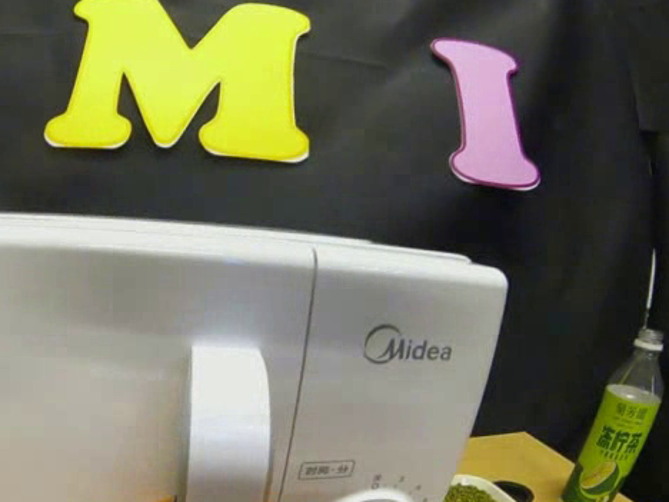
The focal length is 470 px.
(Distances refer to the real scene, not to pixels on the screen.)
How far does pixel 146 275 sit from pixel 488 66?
69.6 cm

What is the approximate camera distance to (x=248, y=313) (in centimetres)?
12.8

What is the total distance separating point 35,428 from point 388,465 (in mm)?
119

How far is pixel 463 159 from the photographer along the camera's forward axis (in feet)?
2.032

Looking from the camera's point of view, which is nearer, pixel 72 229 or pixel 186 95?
pixel 72 229

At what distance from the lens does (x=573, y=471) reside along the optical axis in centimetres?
33.5

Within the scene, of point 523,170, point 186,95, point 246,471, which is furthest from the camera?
point 523,170

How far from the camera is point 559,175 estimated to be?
686 mm

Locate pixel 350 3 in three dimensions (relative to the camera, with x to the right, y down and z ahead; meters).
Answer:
(0.050, -0.420, 0.598)

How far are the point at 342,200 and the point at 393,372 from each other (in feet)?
1.446

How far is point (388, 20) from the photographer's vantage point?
608 mm

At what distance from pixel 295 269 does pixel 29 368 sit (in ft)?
0.285

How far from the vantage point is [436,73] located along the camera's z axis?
0.619m

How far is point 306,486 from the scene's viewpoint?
0.134m

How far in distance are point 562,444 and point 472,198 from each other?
540 mm

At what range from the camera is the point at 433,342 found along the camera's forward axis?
144 mm

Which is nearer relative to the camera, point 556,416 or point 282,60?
point 282,60

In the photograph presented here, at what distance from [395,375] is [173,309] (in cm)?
7.3

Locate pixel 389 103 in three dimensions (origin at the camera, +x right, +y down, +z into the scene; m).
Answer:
(0.083, -0.226, 0.595)

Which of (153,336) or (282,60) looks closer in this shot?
(153,336)

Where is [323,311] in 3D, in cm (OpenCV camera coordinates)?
(-0.3, 2.0, 13.4)

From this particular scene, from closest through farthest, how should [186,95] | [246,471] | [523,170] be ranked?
[246,471]
[186,95]
[523,170]

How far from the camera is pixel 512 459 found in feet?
1.502
